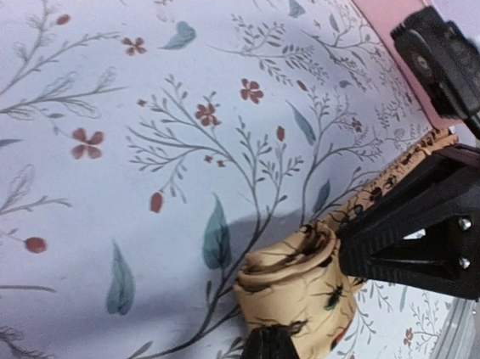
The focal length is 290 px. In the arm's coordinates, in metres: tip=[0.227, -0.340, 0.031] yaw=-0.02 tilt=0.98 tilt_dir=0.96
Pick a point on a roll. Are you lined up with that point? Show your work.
Roll: at (294, 286)
Spot straight below the gripper: (229, 329)
Error right in the picture ≈ 0.008 m
Error up in the picture ≈ 0.019 m
Picture right, in the arm's axes = (cos(yaw), sin(yaw)) = (cos(-0.02), sin(-0.02)) = (1.000, -0.020)
Picture up, in the arm's axes = (-sin(yaw), cos(yaw)) = (0.020, 1.000)
Move = error right * picture right + error up * picture up = 0.008 * (1.000, -0.020) + 0.019 * (0.020, 1.000) = (0.008, 0.019) m
Target = tip + move = (0.227, -0.340) + (0.008, 0.019) = (0.235, -0.321) m
Distance to move = sqrt(0.008^2 + 0.019^2) = 0.021 m
Lined up (within 0.02 m)? 0.021 >= 0.02, so no
